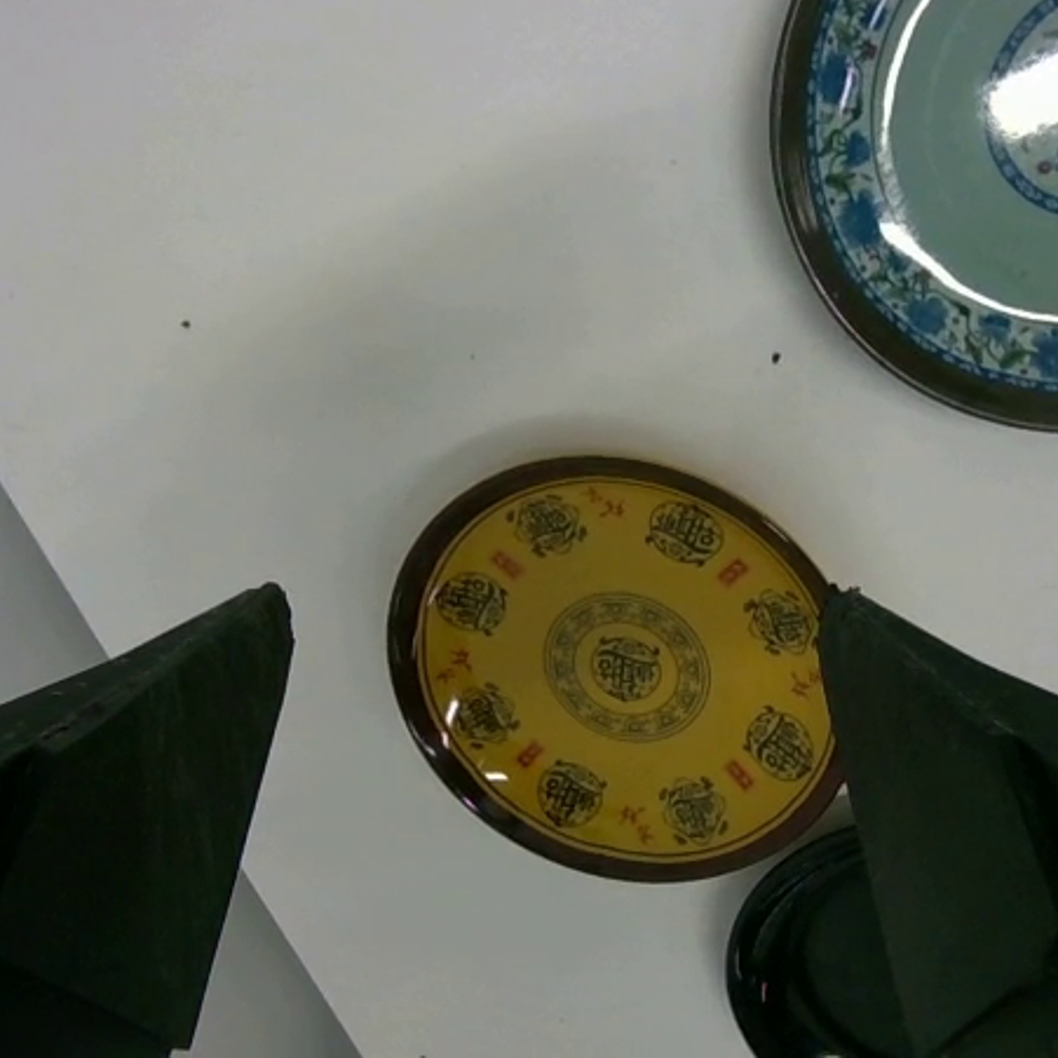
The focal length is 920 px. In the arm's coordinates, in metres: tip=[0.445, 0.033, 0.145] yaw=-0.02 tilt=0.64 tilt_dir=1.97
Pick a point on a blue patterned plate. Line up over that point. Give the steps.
Blue patterned plate: at (1056, 141)
Spot straight below the gripper: (696, 437)
Gap right in the picture ≈ 0.085 m
Gap up in the picture ≈ 0.079 m
Picture right, in the arm's axes = (cos(yaw), sin(yaw)) = (cos(-0.02), sin(-0.02)) = (1.000, -0.020)
Picture up, in the arm's axes = (-sin(yaw), cos(yaw)) = (0.020, 1.000)
Move = gap right * picture right + gap up * picture up = 0.085 * (1.000, -0.020) + 0.079 * (0.020, 1.000) = (0.087, 0.077) m
Target = tip + move = (0.445, 0.033) + (0.087, 0.077) = (0.532, 0.110) m
Length of the move = sqrt(0.087^2 + 0.077^2) = 0.116 m
Lined up before moving (within 0.02 m)? 0.116 >= 0.02, so no
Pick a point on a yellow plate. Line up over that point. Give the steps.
Yellow plate: at (608, 622)
Spot straight below the gripper: (696, 437)
Gap right in the picture ≈ -0.027 m
Gap up in the picture ≈ -0.063 m
Picture right, in the arm's axes = (cos(yaw), sin(yaw)) = (cos(-0.02), sin(-0.02)) = (1.000, -0.020)
Picture up, in the arm's axes = (-sin(yaw), cos(yaw)) = (0.020, 1.000)
Move = gap right * picture right + gap up * picture up = -0.027 * (1.000, -0.020) + (-0.063) * (0.020, 1.000) = (-0.028, -0.062) m
Target = tip + move = (0.445, 0.033) + (-0.028, -0.062) = (0.417, -0.029) m
Length of the move = sqrt((-0.028)^2 + (-0.062)^2) = 0.068 m
Lined up before moving (within 0.02 m)? 0.068 >= 0.02, so no
